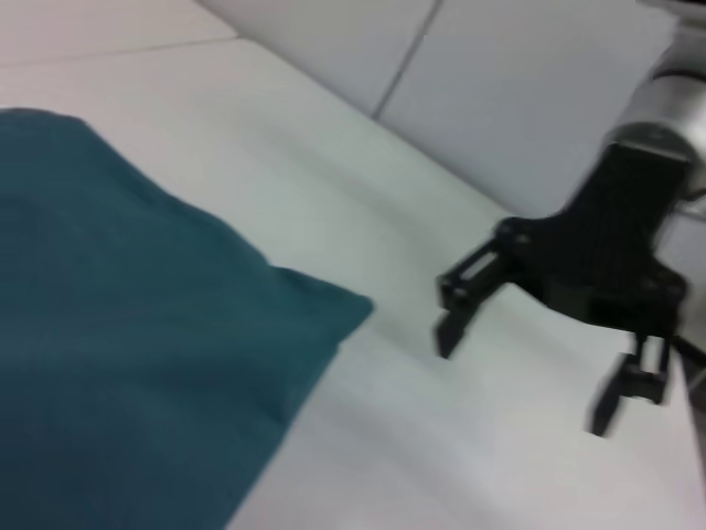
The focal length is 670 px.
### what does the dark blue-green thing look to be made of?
Fabric

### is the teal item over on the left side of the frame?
Yes, it's on the left.

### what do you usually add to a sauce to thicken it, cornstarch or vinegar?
Cornstarch

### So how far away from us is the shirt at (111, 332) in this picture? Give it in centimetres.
32.5 centimeters

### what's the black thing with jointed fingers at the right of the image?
A robot gripper

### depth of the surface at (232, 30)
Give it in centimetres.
76.3 centimeters

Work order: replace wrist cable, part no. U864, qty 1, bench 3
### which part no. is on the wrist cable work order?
The part number is U864.

